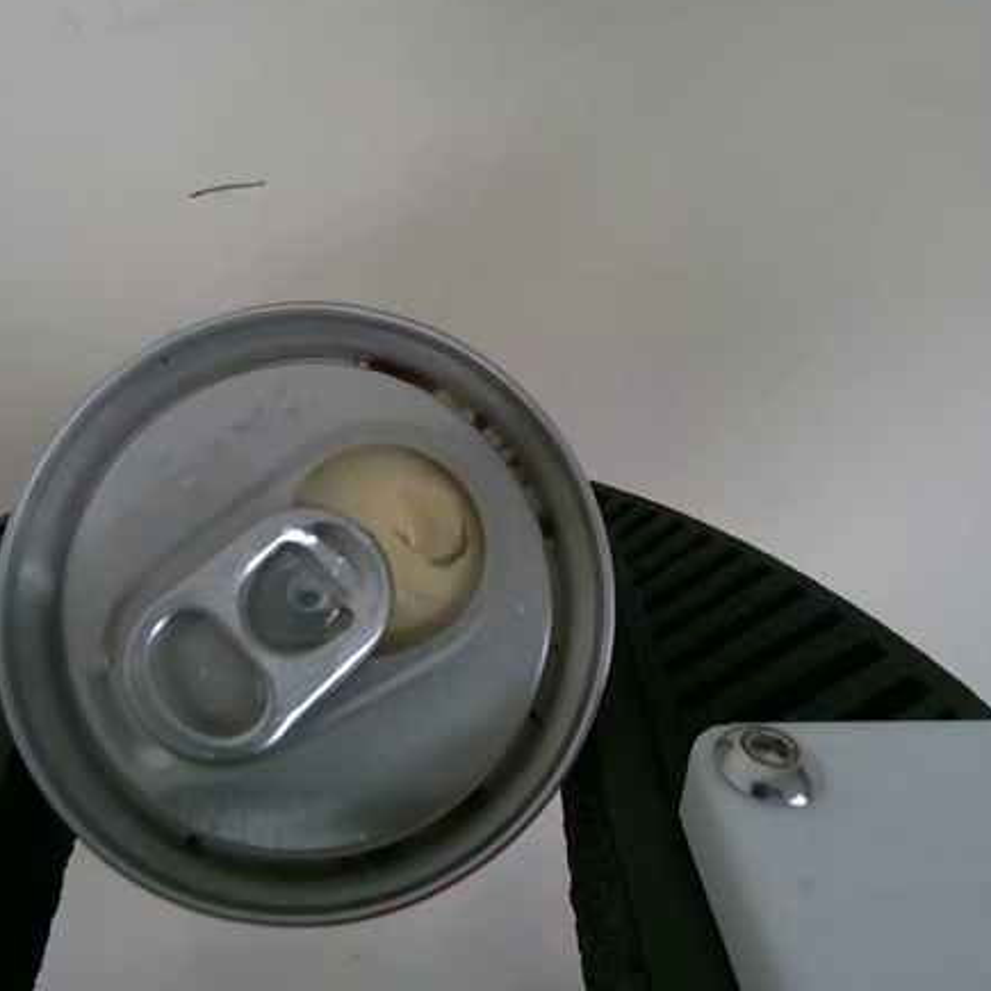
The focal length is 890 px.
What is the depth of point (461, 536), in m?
0.091
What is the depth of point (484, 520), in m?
0.092
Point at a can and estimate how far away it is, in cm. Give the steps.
Location: (222, 711)
Opposite edges: (164, 896), (444, 335)
Size in pixels = sqrt((444 - 164)^2 + (896 - 335)^2) = 627 px
Physical size: about 6.0 cm
Depth = focal length * physical size / size in pixels = 890 * 6.0 / 627 = 8.5 cm
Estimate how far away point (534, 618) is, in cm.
9.0
